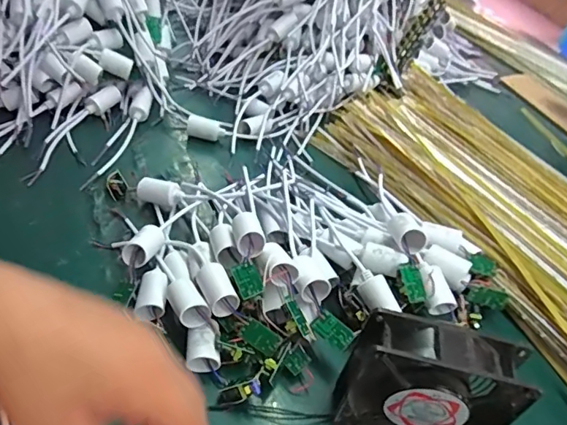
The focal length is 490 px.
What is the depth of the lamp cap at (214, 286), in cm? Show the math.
Opposite edges: (204, 262), (230, 315)
True size ≈ 5.3 cm
Size in pixels = sqrt((230 - 204)^2 + (315 - 262)^2) = 59 px
Distance from the camera = focal length * true size / size in pixels = 490 * 5.3 / 59 = 44.0 cm
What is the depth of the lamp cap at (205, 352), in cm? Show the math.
Opposite edges: (203, 325), (203, 373)
True size ≈ 4.2 cm
Size in pixels = 373 - 325 = 48 px
Distance from the camera = focal length * true size / size in pixels = 490 * 4.2 / 48 = 42.9 cm
